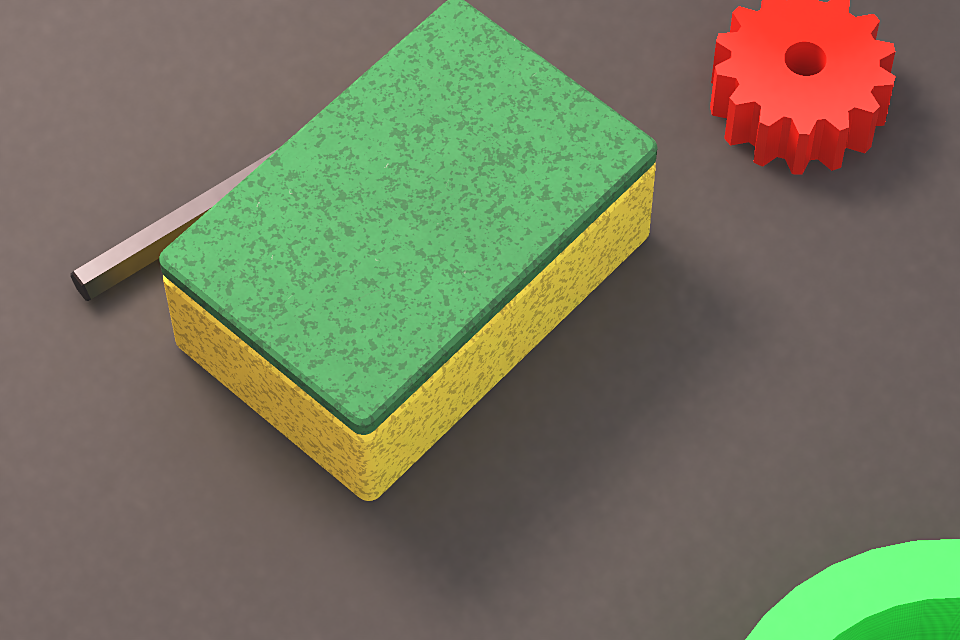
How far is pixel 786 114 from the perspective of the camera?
61.0 cm

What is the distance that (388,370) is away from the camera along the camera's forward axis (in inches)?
21.82

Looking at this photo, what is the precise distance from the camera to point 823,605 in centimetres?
54.2

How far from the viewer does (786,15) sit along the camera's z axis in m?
0.624

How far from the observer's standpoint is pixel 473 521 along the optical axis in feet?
1.897

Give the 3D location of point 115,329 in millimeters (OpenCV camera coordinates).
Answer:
(-80, 2, 602)

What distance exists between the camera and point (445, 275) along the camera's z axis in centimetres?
56.6

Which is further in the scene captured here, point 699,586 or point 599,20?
point 599,20

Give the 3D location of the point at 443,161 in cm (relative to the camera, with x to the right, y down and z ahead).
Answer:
(-0.8, -3.4, 58.0)

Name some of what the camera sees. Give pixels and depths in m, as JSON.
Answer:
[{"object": "gear", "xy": [802, 81], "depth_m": 0.615}]

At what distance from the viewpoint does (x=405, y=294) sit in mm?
563

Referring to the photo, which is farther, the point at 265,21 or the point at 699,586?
the point at 265,21

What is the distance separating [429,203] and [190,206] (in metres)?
0.064

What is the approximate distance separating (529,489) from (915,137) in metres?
0.127

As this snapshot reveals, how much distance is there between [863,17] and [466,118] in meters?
0.101

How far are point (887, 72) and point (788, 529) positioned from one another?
4.35 inches

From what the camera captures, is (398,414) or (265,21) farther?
(265,21)

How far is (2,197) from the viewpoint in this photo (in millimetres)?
619
